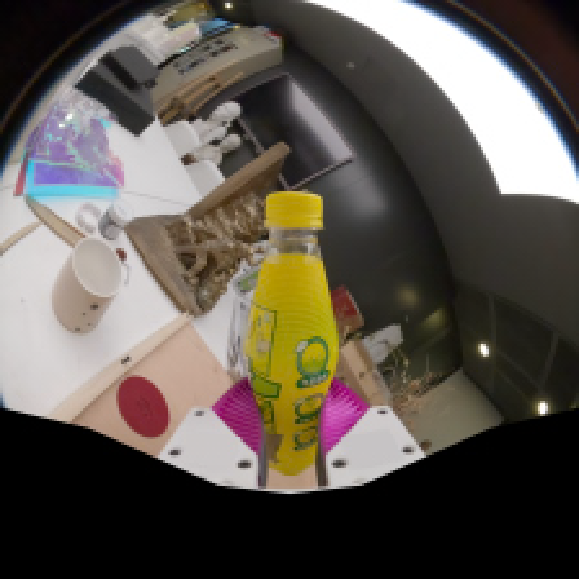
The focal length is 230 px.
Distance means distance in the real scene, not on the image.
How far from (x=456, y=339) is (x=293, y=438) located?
14.205 ft

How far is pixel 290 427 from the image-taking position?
117 mm

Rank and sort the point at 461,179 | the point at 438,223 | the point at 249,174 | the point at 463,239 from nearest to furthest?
the point at 249,174 < the point at 461,179 < the point at 463,239 < the point at 438,223

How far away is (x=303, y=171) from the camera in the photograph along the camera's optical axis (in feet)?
7.21

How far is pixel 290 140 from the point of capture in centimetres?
210.3

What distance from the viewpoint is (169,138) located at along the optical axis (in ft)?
4.36

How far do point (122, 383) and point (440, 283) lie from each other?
3.35 meters

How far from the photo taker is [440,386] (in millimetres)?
3494

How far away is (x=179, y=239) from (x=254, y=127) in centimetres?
229.3

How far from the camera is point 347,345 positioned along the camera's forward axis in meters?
0.95

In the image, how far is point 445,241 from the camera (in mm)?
2396

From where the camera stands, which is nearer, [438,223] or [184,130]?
[184,130]

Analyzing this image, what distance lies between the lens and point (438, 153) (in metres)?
1.56

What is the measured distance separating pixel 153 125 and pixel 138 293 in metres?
1.11

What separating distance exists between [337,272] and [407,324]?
49.24 inches

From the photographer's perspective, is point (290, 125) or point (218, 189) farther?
point (290, 125)

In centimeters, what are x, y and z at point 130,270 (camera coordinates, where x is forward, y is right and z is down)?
(35.0, -30.3, -3.5)

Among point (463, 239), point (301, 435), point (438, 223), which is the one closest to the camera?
point (301, 435)

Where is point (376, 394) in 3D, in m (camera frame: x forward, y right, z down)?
(0.823, 0.360, 0.441)

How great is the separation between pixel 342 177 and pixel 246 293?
2079mm

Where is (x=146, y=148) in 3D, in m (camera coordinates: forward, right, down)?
(0.622, -0.574, -0.559)

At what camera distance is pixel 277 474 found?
38.0cm

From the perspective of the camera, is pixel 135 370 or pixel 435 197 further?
pixel 435 197
